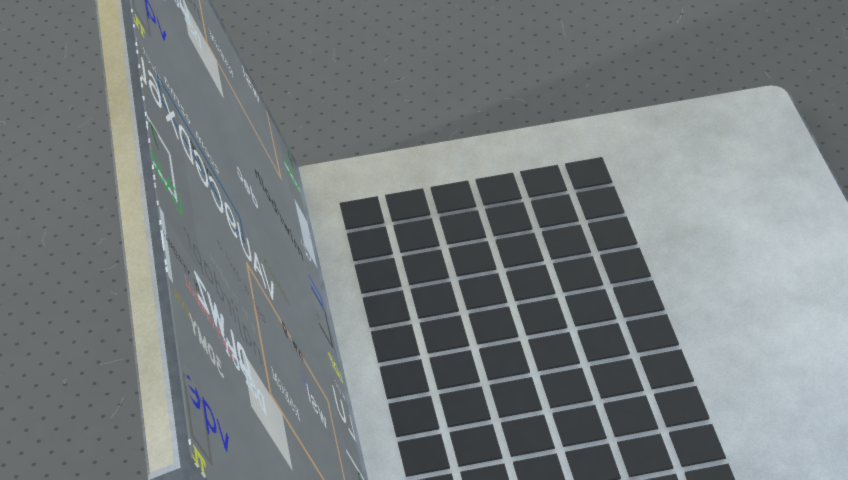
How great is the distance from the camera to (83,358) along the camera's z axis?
28.89 inches

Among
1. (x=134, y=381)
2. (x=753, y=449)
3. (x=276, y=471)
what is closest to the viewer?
(x=276, y=471)

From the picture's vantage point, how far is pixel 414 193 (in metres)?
0.773

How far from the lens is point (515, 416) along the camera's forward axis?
682 millimetres

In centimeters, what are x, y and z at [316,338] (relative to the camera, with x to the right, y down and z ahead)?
(-3.8, 3.5, 66.8)

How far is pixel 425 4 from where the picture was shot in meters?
0.892

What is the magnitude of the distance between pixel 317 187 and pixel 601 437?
7.07 inches

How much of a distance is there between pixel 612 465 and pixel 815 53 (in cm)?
27.0

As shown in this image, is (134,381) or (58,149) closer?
(134,381)

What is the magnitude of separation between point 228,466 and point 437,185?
325mm

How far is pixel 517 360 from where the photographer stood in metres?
0.701

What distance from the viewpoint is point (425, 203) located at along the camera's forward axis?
0.768 meters

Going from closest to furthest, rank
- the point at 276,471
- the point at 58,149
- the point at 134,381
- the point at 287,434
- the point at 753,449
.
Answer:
the point at 276,471, the point at 287,434, the point at 753,449, the point at 134,381, the point at 58,149

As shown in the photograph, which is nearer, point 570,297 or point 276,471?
point 276,471

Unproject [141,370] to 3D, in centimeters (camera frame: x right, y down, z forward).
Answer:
(-6.7, 3.1, 44.8)

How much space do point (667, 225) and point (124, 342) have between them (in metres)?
0.220

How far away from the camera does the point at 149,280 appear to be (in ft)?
1.539

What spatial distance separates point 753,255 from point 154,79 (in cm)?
27.7

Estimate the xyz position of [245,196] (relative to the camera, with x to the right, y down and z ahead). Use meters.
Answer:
(-0.060, -0.015, 0.637)

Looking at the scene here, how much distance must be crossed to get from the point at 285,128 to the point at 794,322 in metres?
0.248

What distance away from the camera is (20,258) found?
779 mm

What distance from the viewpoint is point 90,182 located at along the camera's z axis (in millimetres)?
811
